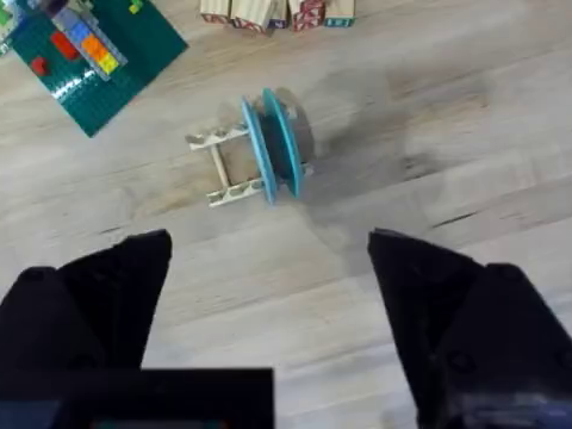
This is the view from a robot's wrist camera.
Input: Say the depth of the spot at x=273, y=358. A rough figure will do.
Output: 0.53 meters.
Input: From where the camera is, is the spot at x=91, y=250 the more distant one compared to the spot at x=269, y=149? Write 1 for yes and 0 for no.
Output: 1
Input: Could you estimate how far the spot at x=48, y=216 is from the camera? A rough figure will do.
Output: 0.52 meters.
